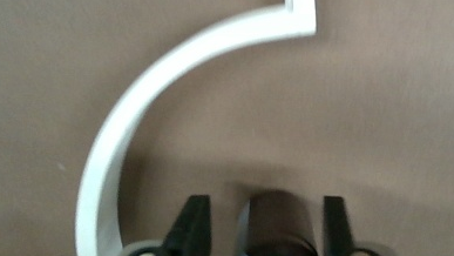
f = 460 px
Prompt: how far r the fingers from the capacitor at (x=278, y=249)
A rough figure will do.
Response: approx. 0.03 m

